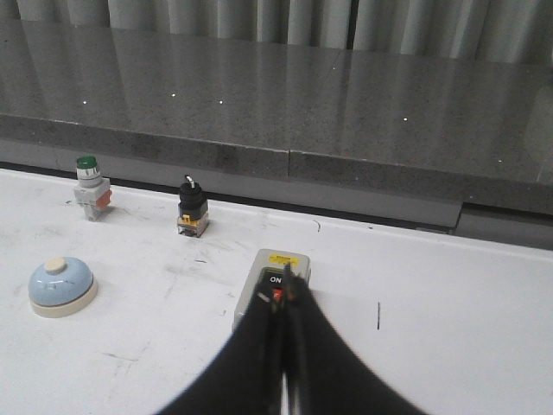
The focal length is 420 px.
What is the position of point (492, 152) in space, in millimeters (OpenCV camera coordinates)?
(284, -58, 559)

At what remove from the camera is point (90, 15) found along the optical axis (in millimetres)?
1205

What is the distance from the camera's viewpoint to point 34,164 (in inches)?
26.05

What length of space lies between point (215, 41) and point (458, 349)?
0.888 m

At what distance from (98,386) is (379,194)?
1.267 feet

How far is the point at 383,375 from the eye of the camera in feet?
1.246

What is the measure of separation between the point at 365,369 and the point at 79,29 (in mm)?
1222

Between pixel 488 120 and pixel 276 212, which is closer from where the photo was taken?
pixel 276 212

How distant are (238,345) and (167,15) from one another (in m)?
1.236

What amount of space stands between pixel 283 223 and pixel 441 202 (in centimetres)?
20.4

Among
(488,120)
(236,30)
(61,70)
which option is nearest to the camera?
(488,120)

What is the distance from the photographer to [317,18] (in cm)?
109.1

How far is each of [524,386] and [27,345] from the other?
0.446 metres

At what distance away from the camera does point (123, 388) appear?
35.9cm

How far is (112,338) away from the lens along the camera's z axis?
1.319ft

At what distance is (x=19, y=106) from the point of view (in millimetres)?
637

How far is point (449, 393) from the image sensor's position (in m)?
0.367

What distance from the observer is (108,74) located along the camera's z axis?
0.788m

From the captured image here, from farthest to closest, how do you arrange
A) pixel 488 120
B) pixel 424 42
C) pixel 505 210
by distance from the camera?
pixel 424 42 > pixel 488 120 > pixel 505 210

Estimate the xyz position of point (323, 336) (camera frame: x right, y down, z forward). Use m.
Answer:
(0.010, 0.027, 0.083)

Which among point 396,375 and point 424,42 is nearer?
point 396,375

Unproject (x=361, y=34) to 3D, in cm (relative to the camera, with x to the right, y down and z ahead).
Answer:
(21.6, -40.3, 105.6)
